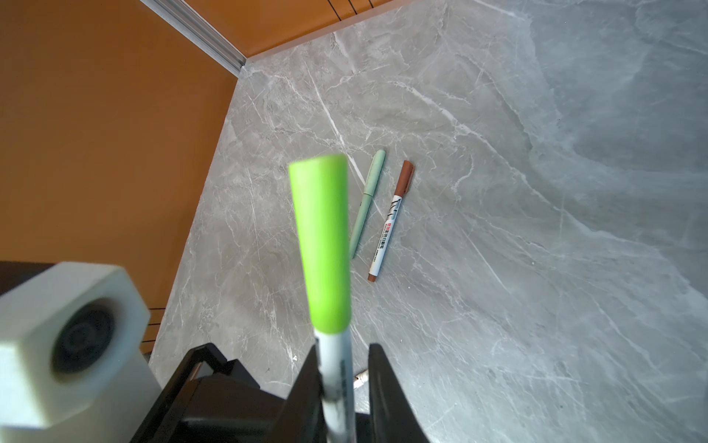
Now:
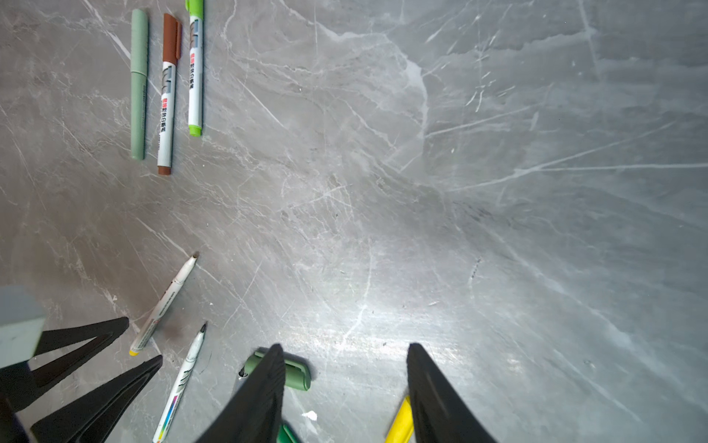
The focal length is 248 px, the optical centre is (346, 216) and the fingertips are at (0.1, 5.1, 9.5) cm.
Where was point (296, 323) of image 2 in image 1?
out of view
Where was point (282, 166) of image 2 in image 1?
[497, 325]
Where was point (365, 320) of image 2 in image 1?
out of view
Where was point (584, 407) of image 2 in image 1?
out of view
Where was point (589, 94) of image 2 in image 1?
out of view
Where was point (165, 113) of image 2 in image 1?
[386, 234]
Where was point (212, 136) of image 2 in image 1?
[424, 266]
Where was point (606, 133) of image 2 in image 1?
out of view
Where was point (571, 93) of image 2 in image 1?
out of view
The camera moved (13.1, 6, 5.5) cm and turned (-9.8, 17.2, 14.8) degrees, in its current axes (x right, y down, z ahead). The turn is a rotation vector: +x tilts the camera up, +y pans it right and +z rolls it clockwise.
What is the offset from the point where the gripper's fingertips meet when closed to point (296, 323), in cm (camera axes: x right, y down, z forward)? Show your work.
In image 1: out of view, so can't triangulate
Depth by eye ≈ 20.8 cm
Right of the camera ≈ -4.1 cm
Down from the camera ≈ 8.4 cm
From the fingertips = (right, down, depth) − fingertips = (-4.1, 8.4, 20.8) − (0.1, 5.1, 9.5) = (-4.2, 3.3, 11.3) cm
Would closing now pinch that exact spot? no
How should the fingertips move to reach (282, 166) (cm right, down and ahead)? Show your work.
In image 1: (497, 325)
Lens distortion: small
Without the rotation = (497, 325) rotated by (9.8, -17.2, -14.8) degrees = (418, 242)
Shift in x = 418 − 282 = 136 px
Pixels from centre = 418 − 346 = 72 px
Depth = (focal length × move right − pixels from centre × move ahead) ÷ shift = (248 × 13.1 − 72 × 5.5) ÷ 136 = (3248.8 − 396) ÷ 136 = 2852.8 ÷ 136 = 21.0 cm
Right of the camera ≈ -5.4 cm
Down from the camera ≈ -3.9 cm
From the fingertips = (right, down, depth) − fingertips = (-5.4, -3.9, 21.0) − (0.1, 5.1, 9.5) = (-5.5, -9.0, 11.5) cm
Would closing now pinch that exact spot? no
